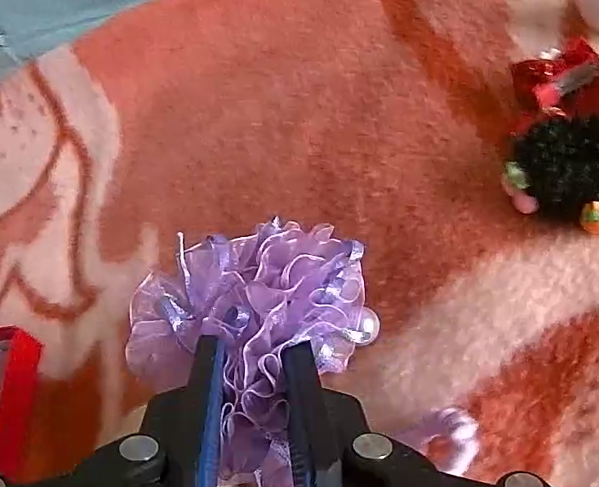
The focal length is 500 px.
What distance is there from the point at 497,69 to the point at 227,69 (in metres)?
0.201

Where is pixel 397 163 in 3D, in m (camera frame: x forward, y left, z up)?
(0.237, -0.048, 0.038)

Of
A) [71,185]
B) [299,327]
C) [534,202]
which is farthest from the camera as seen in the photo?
[71,185]

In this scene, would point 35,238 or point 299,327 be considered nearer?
point 299,327

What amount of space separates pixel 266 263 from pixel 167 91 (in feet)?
1.002

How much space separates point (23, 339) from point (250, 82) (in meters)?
0.232

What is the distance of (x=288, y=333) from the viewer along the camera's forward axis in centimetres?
10.9

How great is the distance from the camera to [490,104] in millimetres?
229

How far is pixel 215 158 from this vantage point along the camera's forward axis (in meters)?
0.313

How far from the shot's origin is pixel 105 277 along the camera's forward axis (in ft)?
1.076

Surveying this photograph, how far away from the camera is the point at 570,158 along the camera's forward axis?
0.176 m

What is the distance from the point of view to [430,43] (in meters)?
0.269

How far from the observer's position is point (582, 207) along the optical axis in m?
0.170

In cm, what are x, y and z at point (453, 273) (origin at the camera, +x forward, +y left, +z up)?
(19.5, -6.1, -1.2)

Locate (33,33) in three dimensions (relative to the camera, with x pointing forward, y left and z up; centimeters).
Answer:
(42.1, 26.2, 20.9)

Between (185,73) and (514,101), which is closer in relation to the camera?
(514,101)

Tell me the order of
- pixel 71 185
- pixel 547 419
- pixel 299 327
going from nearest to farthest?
pixel 299 327, pixel 547 419, pixel 71 185

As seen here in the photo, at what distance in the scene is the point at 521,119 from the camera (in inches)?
8.54

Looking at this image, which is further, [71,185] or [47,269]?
[71,185]

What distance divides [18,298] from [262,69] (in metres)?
0.256

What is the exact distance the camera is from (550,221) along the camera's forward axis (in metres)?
0.185

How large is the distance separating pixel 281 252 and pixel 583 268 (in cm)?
12.3

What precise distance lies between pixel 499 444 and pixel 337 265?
94 mm
